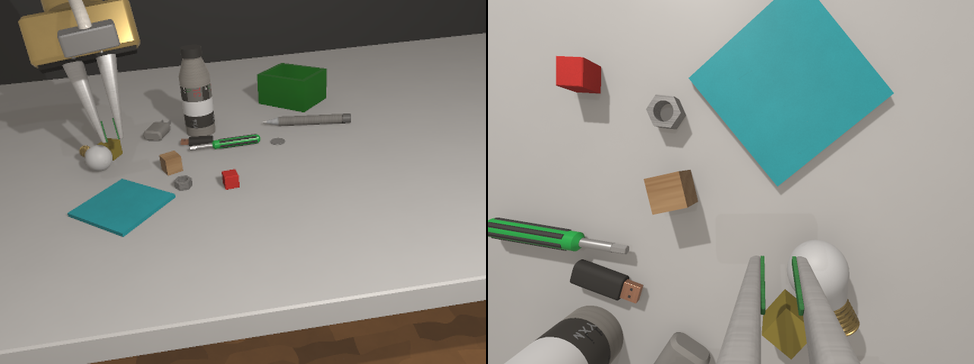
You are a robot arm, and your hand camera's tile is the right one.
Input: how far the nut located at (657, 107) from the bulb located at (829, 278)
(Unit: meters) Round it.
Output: roughly 0.14m
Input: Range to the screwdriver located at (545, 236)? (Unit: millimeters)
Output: It's about 184mm away.
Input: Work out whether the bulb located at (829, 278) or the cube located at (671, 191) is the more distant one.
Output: The cube is farther.
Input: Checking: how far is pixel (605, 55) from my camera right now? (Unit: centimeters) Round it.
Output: About 18cm from the camera.
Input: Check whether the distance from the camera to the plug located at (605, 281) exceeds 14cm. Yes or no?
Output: yes
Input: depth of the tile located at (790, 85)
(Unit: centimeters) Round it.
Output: 16cm from the camera.
